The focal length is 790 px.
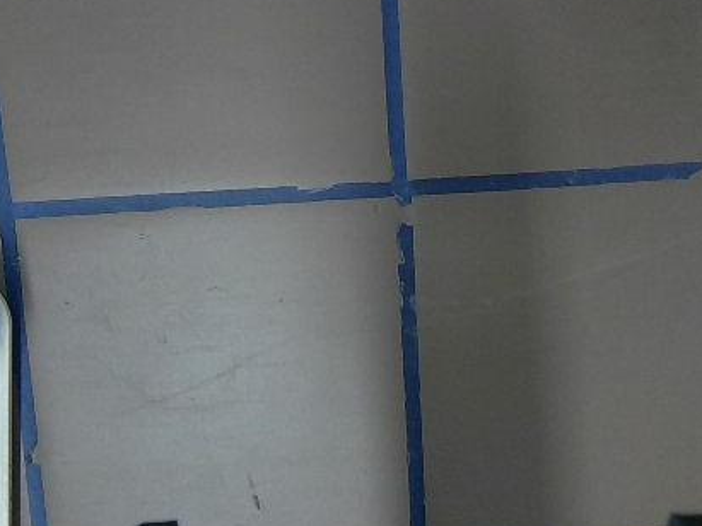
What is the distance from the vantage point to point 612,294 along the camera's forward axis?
0.492 meters

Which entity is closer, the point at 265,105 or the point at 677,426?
the point at 265,105

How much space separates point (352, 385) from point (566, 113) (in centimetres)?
21.2

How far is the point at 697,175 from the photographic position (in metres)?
0.482

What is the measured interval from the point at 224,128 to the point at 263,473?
218mm

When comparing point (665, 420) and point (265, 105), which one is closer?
point (265, 105)

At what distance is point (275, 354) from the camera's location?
494 millimetres

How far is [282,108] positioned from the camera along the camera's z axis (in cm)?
47.2

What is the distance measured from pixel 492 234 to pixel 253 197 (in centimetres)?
14.8

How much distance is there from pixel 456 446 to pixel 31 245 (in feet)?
0.957

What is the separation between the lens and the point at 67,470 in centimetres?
50.4

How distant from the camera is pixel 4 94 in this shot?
0.468m

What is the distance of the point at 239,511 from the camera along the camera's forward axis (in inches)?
20.06

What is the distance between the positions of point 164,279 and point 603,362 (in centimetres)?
27.9

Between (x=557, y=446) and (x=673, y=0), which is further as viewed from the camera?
(x=557, y=446)

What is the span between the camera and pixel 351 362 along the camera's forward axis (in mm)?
496

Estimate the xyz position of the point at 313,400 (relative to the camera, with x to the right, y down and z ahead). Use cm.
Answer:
(-2.4, 8.6, 49.9)

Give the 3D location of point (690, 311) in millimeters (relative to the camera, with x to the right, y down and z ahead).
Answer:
(214, 31, 495)

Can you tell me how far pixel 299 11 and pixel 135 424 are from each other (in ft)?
0.897

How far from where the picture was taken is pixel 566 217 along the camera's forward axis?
0.484 m

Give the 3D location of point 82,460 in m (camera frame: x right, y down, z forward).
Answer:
(-0.169, 0.124, 0.503)
